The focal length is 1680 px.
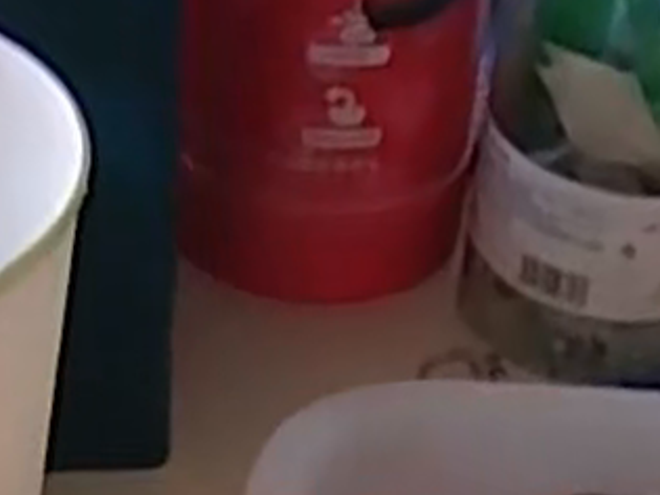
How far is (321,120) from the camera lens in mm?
438

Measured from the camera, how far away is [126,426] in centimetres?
40.3

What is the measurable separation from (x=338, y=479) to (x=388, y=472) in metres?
0.012

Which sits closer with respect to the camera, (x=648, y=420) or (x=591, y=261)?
(x=648, y=420)

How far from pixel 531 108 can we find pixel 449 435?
0.108m

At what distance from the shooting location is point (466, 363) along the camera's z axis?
45.4cm

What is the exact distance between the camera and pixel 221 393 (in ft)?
1.486

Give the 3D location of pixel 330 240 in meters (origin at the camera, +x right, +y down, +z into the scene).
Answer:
(0.000, -0.002, 0.461)

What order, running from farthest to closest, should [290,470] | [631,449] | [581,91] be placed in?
1. [581,91]
2. [631,449]
3. [290,470]

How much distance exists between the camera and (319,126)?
17.26 inches

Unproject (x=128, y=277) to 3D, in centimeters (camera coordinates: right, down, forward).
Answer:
(-4.5, 0.7, 37.5)

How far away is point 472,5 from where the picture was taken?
429mm

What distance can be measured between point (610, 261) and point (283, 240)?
0.091m

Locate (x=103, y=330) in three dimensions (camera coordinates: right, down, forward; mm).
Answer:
(-51, 19, 378)

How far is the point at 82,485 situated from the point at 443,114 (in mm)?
133

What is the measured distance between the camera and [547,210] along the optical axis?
1.398 feet

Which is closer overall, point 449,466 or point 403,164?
point 449,466

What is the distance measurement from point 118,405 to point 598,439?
111 millimetres

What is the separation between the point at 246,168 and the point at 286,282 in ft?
0.124

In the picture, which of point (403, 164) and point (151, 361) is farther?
point (403, 164)

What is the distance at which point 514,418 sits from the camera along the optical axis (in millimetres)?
364

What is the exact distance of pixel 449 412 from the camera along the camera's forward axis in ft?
1.171

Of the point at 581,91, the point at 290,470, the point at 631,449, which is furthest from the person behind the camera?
the point at 581,91
